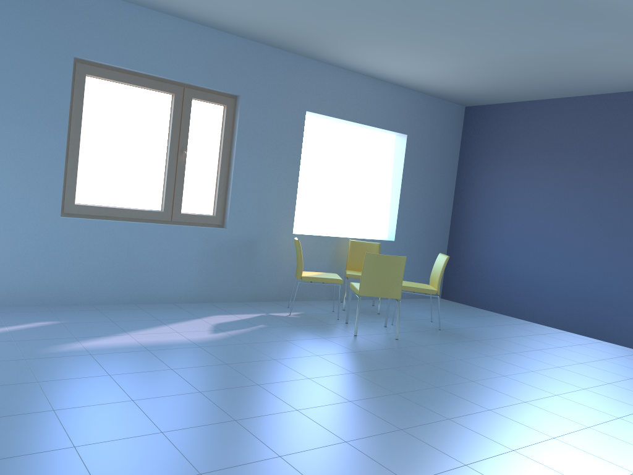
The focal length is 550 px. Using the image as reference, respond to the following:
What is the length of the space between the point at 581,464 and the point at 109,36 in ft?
14.3

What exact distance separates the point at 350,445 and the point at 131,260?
9.71ft

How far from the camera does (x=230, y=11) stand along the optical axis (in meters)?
4.40

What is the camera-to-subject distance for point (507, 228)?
21.2 feet

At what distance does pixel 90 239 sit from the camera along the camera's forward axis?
4.50m

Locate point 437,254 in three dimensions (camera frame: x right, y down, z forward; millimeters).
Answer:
(1555, 219, 7054)

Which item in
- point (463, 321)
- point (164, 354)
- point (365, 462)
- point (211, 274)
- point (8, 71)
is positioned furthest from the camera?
point (463, 321)

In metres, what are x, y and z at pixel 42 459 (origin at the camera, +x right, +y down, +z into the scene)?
(-1.01, 0.81, 2.02)

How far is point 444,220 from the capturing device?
7064mm

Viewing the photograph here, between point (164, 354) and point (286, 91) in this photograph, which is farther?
point (286, 91)

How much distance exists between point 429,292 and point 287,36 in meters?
2.67

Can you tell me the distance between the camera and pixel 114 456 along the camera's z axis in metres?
2.09

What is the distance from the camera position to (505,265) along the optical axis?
6446mm

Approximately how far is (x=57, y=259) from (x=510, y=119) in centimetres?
510

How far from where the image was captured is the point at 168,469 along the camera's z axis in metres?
2.04

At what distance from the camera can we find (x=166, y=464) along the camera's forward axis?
2.08 meters

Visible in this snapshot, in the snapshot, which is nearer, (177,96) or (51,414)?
(51,414)

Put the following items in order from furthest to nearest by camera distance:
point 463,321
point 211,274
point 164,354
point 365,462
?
1. point 463,321
2. point 211,274
3. point 164,354
4. point 365,462

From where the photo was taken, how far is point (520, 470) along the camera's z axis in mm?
2372

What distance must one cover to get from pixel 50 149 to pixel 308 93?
252 cm

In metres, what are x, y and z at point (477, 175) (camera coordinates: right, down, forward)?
(2.01, -0.77, 6.84)

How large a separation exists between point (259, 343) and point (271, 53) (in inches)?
113

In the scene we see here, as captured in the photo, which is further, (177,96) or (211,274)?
(211,274)
